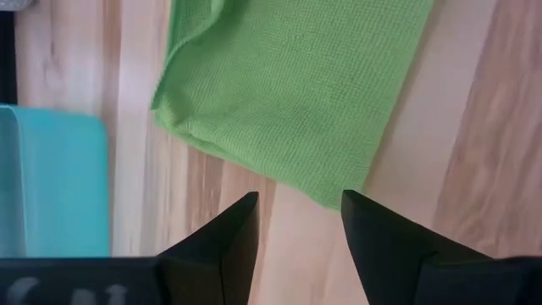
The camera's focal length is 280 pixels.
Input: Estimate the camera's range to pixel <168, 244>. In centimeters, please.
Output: 23.5
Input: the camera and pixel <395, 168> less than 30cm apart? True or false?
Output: true
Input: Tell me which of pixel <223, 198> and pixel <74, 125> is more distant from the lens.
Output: pixel <74, 125>
